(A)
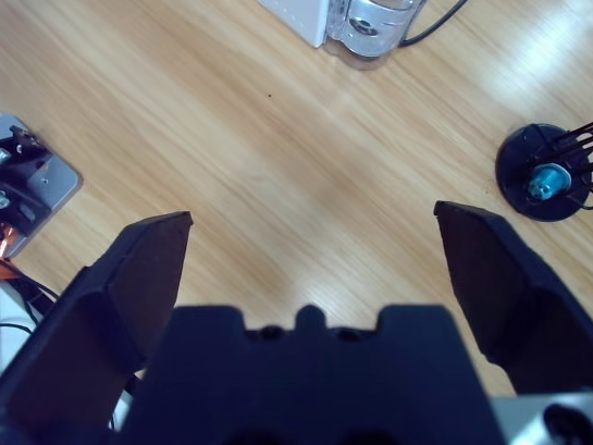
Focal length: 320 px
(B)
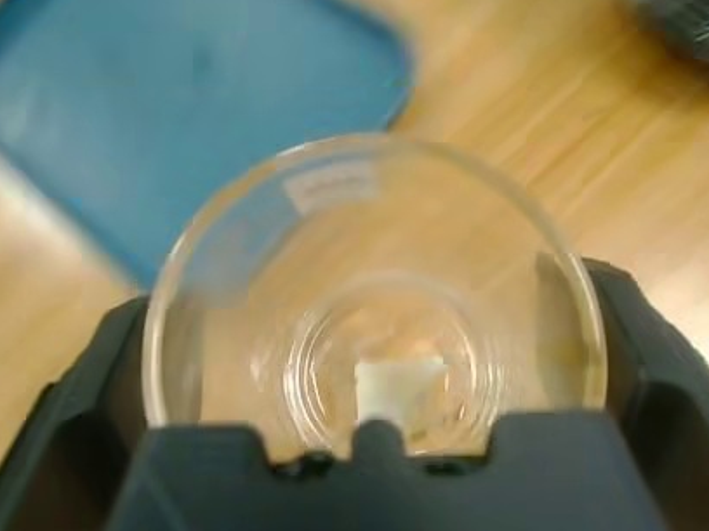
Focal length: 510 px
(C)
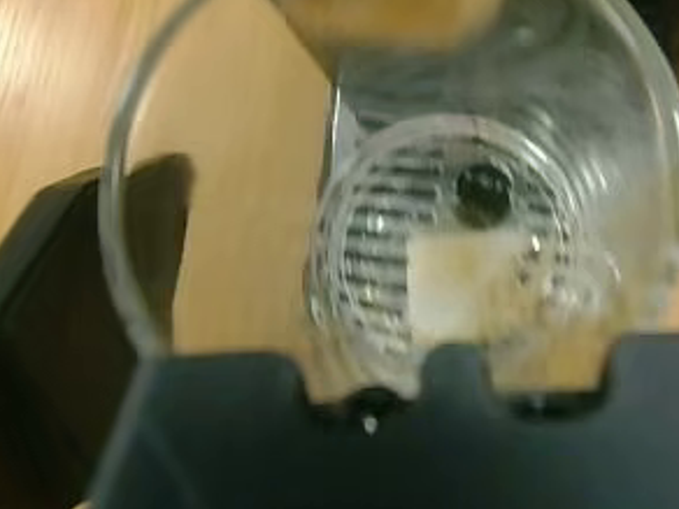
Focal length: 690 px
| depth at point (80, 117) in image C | 22.4 centimeters |
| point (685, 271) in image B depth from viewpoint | 20.7 centimeters |
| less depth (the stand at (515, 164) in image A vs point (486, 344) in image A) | Point (486, 344) in image A |
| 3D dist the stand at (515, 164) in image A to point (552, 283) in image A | 34.3 centimeters |
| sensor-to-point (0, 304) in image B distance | 26.7 centimeters |
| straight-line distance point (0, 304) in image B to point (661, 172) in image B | 31.9 centimeters |
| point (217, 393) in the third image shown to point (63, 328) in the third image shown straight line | 3.9 centimeters |
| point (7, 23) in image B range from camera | 31.3 centimeters |
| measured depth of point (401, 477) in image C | 5.0 centimeters |
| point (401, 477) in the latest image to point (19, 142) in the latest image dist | 21.1 centimeters |
